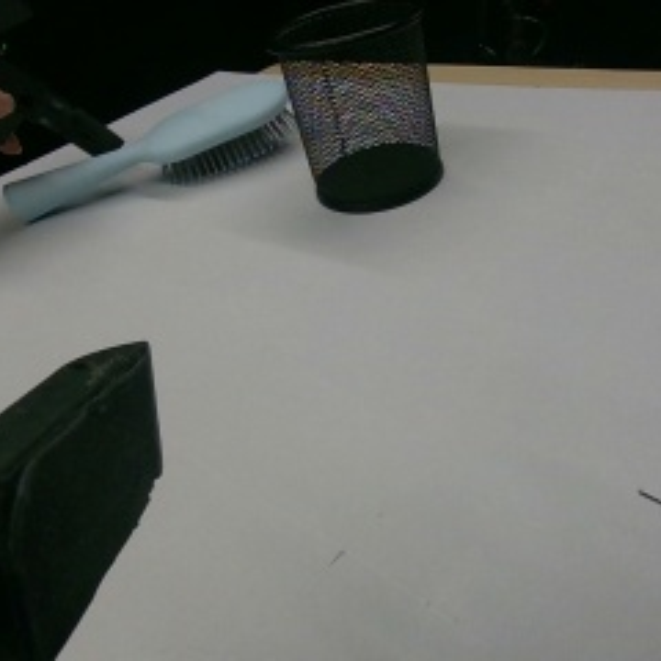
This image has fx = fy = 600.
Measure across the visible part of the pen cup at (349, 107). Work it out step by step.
Real size ≈ 7.6 cm
Edges: (297, 115), (430, 96)
Size in the image = √((430 - 297)² + (115 - 96)²) = 134 px
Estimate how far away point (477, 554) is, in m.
0.181
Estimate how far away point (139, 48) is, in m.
1.294
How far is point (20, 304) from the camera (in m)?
0.359
